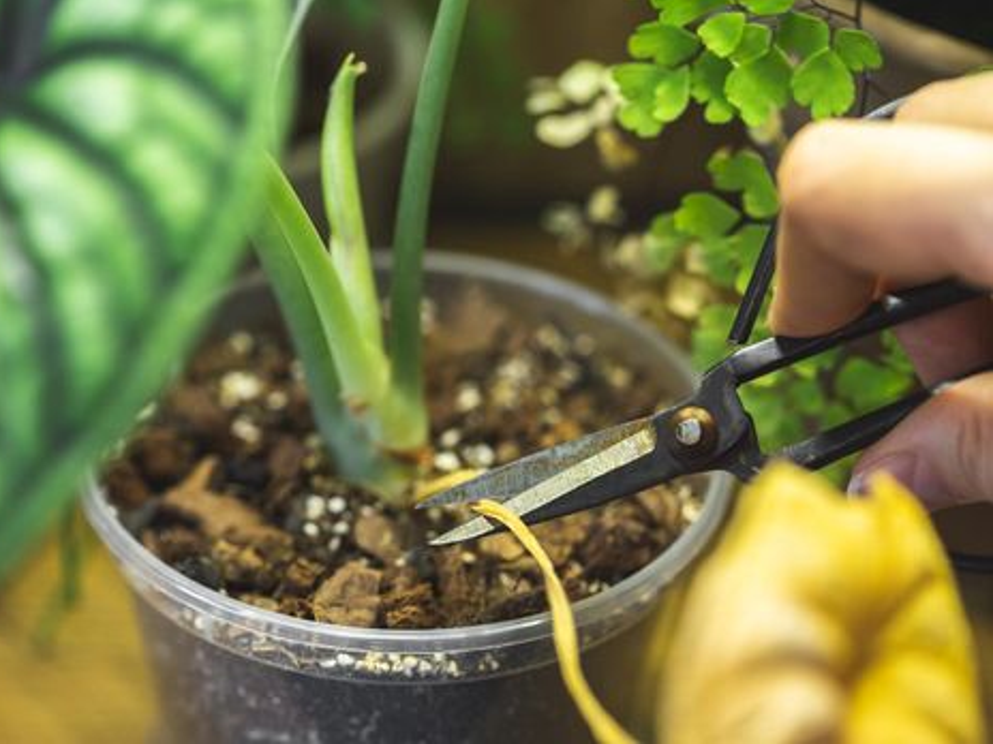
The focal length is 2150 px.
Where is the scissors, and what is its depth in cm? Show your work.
Location: (694, 430)
Opposite edges: (433, 541), (985, 293)
Size in the image = √((985 - 433)² + (541 - 293)²) = 605 px
Actual size ≈ 10.5 cm
Depth = focal length · actual size / size in the image = 2150 · 10.5 / 605 = 37.3 cm
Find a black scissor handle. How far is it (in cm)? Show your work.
Location: (848, 332)
Opposite edges: (730, 370), (983, 289)
Size in the image = √((983 - 730)² + (370 - 289)²) = 266 px
Actual size ≈ 4.4 cm
Depth = focal length · actual size / size in the image = 2150 · 4.4 / 266 = 35.6 cm
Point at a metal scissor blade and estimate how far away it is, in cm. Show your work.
Location: (533, 467)
Opposite edges: (418, 507), (649, 420)
Size in the image = √((649 - 418)² + (507 - 420)²) = 247 px
Actual size ≈ 4.5 cm
Depth = focal length · actual size / size in the image = 2150 · 4.5 / 247 = 39.2 cm
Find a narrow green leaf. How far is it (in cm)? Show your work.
Location: (347, 204)
Opposite edges: (343, 63), (367, 341)
Size in the image = √((367 - 343)² + (341 - 63)²) = 279 px
Actual size ≈ 5.6 cm
Depth = focal length · actual size / size in the image = 2150 · 5.6 / 279 = 43.2 cm
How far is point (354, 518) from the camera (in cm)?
44.0
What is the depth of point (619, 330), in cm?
49.0
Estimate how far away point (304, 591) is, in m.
0.418
